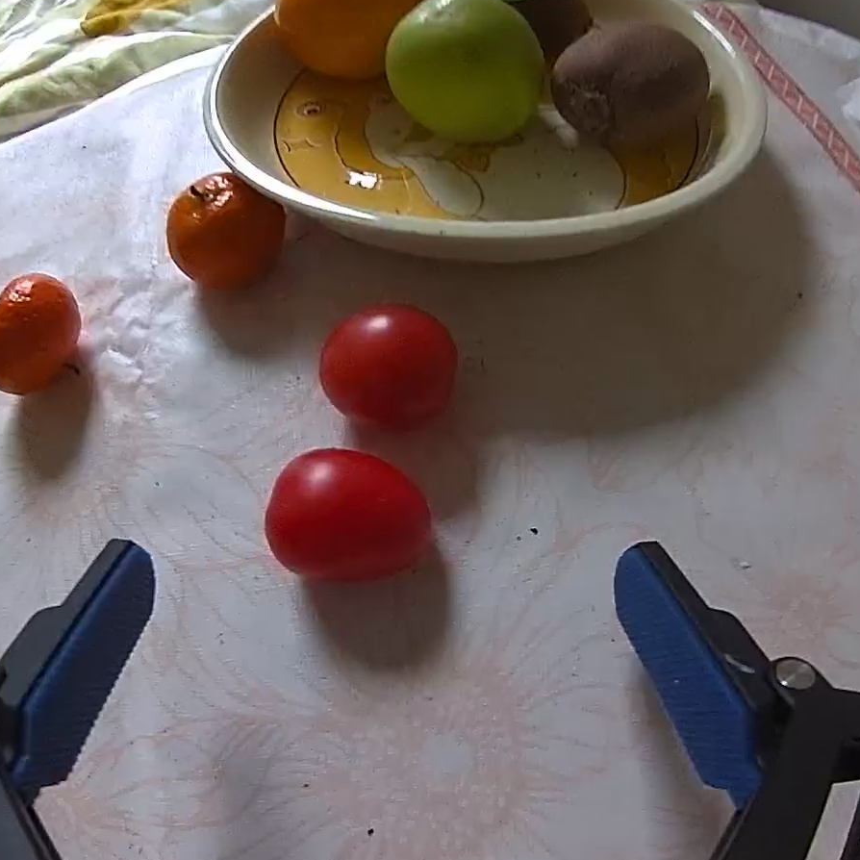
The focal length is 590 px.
Would the red tomato near x=344, y=516 go between two walls 3 inches apart?

Yes.

In this picture, how far from the camera is the bowl near x=537, y=194?

6.9 inches.

What's the camera's distance to the green apple near x=463, y=60?

6.2 inches.

